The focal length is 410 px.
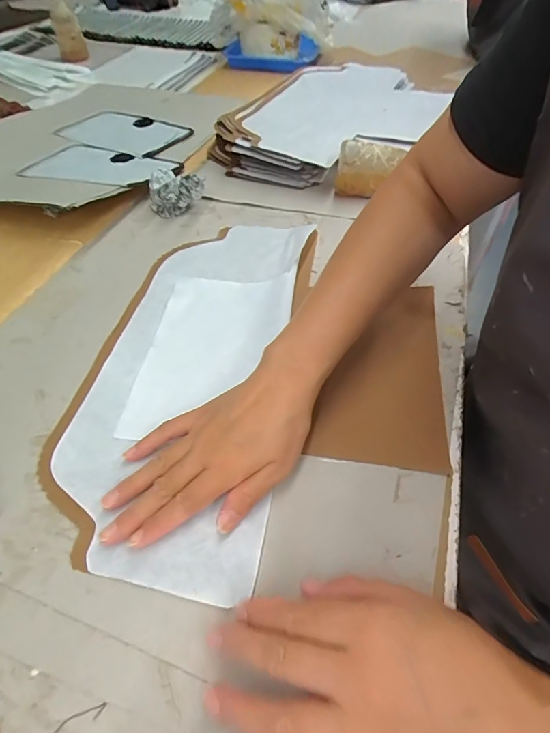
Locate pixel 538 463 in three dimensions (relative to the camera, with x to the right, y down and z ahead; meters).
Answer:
(0.153, 0.056, 0.236)

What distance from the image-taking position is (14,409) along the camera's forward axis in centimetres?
35.7

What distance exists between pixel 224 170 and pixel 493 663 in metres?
0.616

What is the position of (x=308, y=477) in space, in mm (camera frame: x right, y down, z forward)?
(25, 84, 308)

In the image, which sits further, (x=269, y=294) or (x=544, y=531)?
(x=269, y=294)

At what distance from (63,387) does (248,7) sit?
0.849 metres

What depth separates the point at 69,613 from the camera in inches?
10.06

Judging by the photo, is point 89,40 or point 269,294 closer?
point 269,294

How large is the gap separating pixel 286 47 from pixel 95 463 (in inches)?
37.61

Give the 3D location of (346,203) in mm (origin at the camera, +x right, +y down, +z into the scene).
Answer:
(96, -216, 541)

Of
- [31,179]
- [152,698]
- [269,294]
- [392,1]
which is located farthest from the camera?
[392,1]

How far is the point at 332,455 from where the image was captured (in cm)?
31.9

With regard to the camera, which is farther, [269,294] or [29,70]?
[29,70]

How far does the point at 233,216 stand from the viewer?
21.15 inches

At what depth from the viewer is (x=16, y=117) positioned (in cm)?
72.8

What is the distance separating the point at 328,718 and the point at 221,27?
107.7 cm

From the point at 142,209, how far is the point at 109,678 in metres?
0.525

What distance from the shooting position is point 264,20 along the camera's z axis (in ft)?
2.599

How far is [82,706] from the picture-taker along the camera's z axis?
0.740 ft

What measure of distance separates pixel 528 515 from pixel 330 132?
56.0 centimetres

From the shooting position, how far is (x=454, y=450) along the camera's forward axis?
32.0 centimetres

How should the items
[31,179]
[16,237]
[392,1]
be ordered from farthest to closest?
[392,1] → [31,179] → [16,237]

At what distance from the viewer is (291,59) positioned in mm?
890
